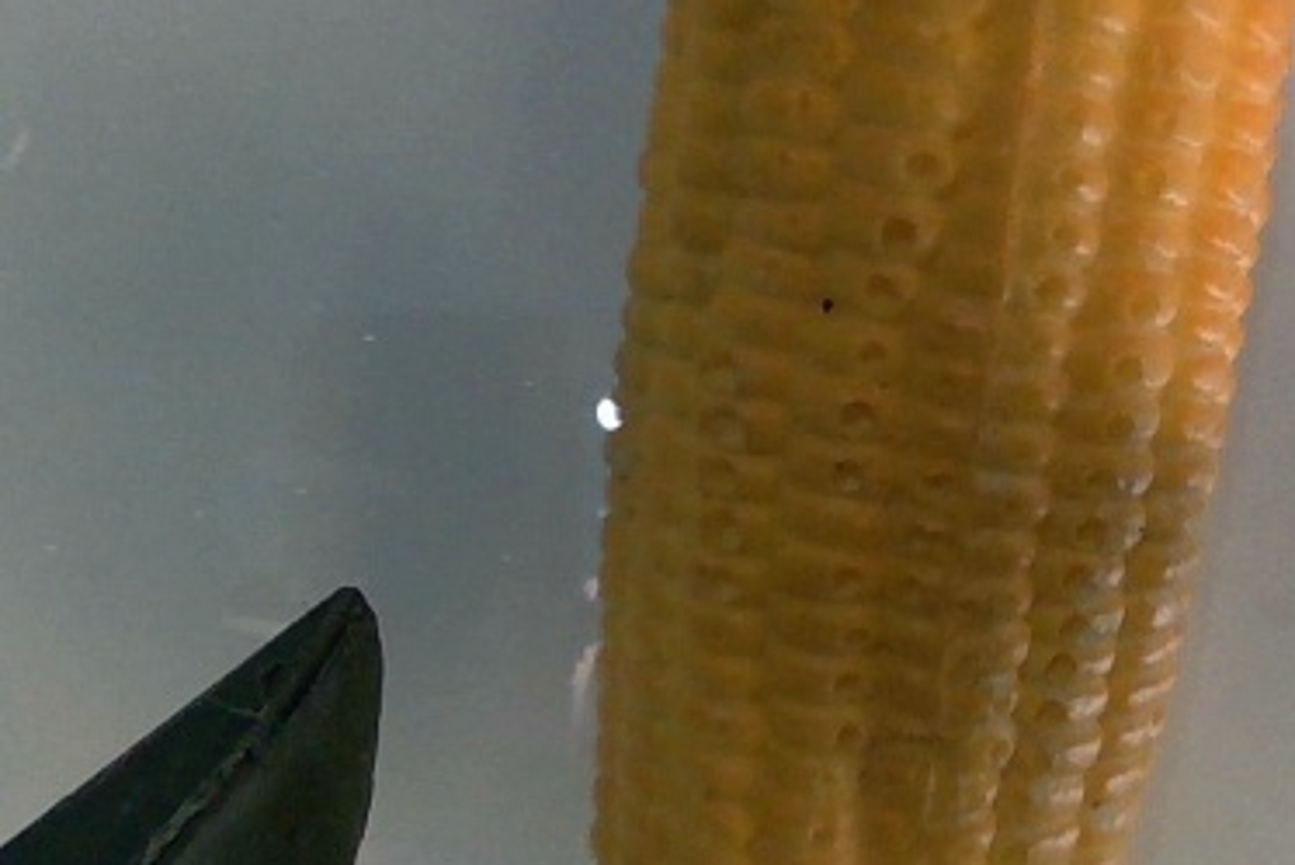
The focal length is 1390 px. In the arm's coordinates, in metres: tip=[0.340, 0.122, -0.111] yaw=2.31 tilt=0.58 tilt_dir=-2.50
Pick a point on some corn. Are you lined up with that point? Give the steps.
Corn: at (956, 290)
Going straight down, the gripper lands at: (942, 649)
Error right in the image ≈ -0.001 m
Error up in the image ≈ 0.025 m
Image right, in the arm's axes = (cos(yaw), sin(yaw)) = (cos(2.31), sin(2.31)) = (-0.674, 0.739)
Image up, in the arm's axes = (-sin(yaw), cos(yaw)) = (-0.739, -0.674)
Move = error right · image right + error up · image up = -0.001 · (-0.674, 0.739) + 0.025 · (-0.739, -0.674) = (-0.018, -0.018) m
New position = tip + move = (0.340, 0.122) + (-0.018, -0.018) = (0.322, 0.104) m
Length of the move = √((-0.018)² + (-0.018)²) = 0.025 m
Lined up (within 0.02 m)? 0.025 ≥ 0.02, so no
